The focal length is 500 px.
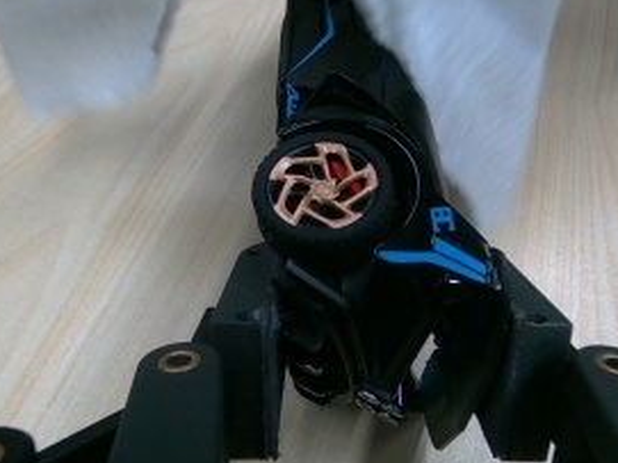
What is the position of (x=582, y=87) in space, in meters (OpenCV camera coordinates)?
(0.104, -0.055, 0.186)

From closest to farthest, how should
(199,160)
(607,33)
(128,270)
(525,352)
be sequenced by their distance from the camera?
(525,352) < (128,270) < (199,160) < (607,33)

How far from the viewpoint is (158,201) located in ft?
0.51

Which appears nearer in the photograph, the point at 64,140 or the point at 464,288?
the point at 464,288

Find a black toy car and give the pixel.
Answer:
(354, 215)

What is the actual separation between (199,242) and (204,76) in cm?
7.4

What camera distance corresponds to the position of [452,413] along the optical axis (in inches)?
3.16

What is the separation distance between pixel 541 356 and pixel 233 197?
10.9cm

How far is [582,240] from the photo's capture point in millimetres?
147

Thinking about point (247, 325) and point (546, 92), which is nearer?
point (247, 325)

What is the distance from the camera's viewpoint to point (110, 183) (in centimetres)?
15.9

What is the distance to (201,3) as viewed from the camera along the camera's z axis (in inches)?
8.45

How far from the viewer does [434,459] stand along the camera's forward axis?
11.3cm

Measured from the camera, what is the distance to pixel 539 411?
0.07 meters

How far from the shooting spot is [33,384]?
124 mm

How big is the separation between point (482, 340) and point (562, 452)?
18mm

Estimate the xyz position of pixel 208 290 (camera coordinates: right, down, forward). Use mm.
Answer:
(-28, 16, 138)

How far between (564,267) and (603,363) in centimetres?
8.5
